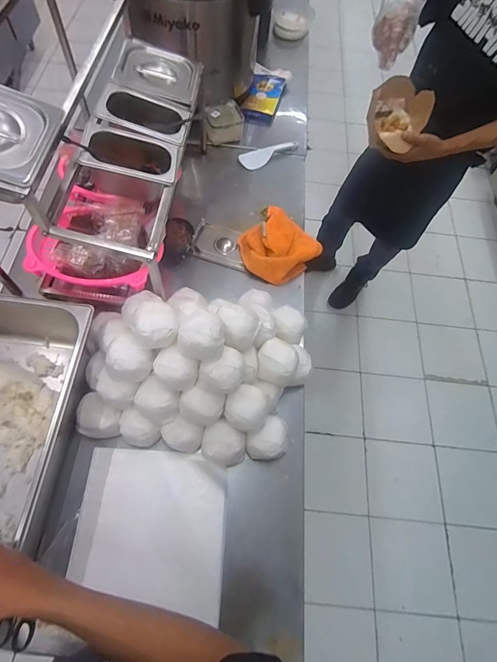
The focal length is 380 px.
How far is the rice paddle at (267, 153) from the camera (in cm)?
111.5
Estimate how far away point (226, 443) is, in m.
0.674
